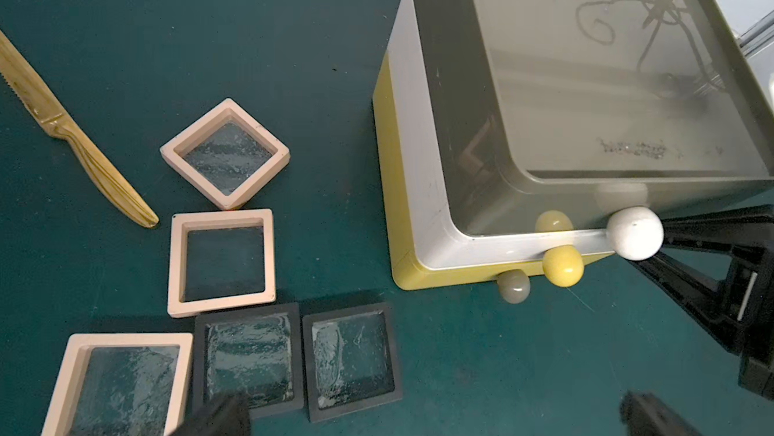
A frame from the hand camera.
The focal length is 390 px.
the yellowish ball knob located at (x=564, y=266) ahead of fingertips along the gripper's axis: 15 centimeters
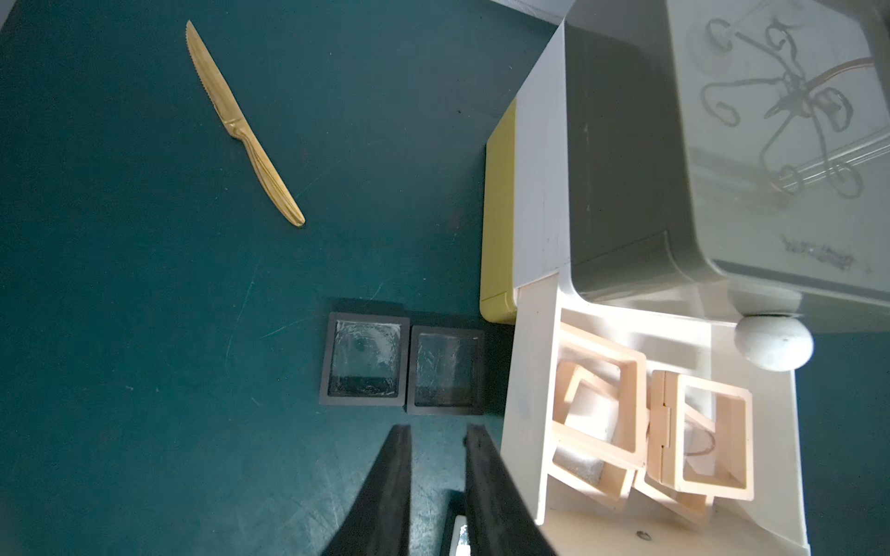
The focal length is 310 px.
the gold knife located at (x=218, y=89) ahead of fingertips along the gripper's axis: 27 centimeters
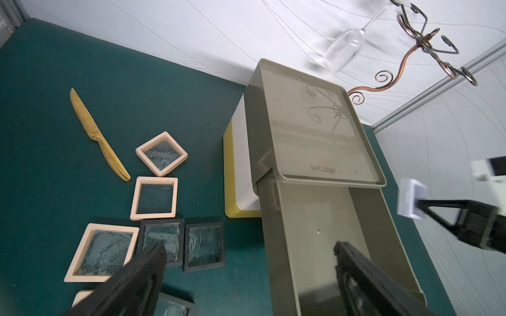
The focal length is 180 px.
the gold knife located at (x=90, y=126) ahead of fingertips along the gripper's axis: 26 centimeters
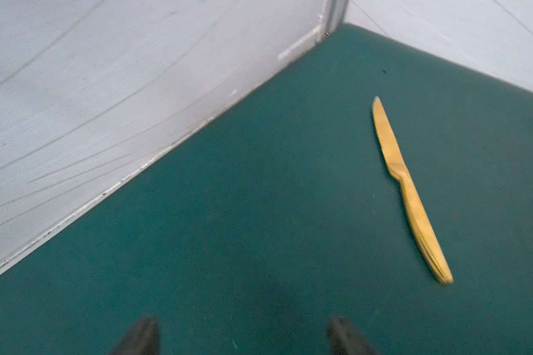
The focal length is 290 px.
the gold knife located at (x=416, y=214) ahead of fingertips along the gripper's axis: 15 centimeters
